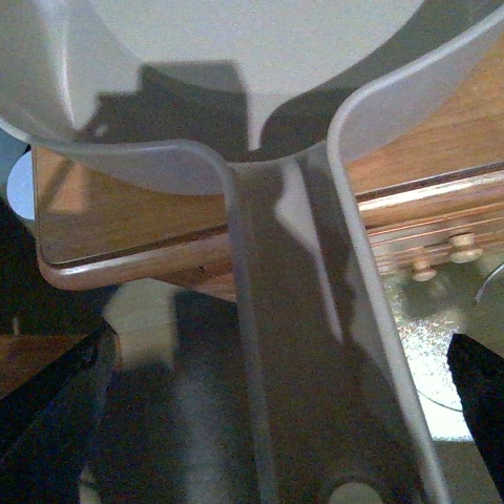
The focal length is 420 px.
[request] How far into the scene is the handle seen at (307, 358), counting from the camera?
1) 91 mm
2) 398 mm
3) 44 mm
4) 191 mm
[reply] 1
